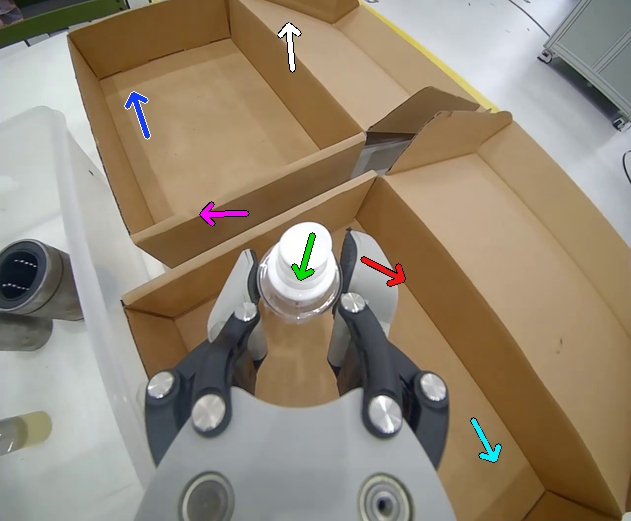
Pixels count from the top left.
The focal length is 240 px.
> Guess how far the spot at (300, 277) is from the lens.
Estimated at 0.092 metres.
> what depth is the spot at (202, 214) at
I'd estimate 0.174 metres.
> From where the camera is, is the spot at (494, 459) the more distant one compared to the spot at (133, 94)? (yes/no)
No.
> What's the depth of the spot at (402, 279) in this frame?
Close to 0.232 metres.
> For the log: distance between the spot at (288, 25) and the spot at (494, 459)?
Approximately 0.517 metres.
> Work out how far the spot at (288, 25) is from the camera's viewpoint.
0.289 metres or so.
